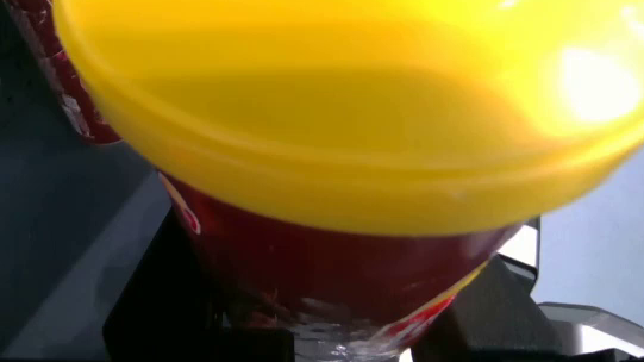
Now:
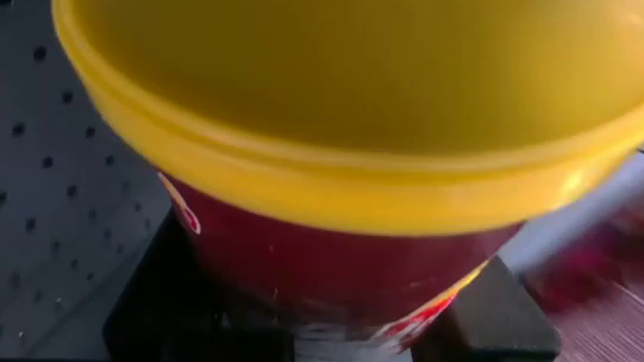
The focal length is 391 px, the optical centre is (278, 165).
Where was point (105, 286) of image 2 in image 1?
out of view
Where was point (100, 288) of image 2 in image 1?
out of view
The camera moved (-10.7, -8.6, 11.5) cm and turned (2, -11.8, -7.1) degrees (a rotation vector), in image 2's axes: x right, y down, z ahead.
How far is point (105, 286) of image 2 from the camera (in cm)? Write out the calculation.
Match in image 1: out of view, so can't triangulate
Depth by eye ≈ 25.1 cm
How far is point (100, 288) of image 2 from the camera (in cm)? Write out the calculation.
Match in image 1: out of view, so can't triangulate
Depth by eye ≈ 25.0 cm
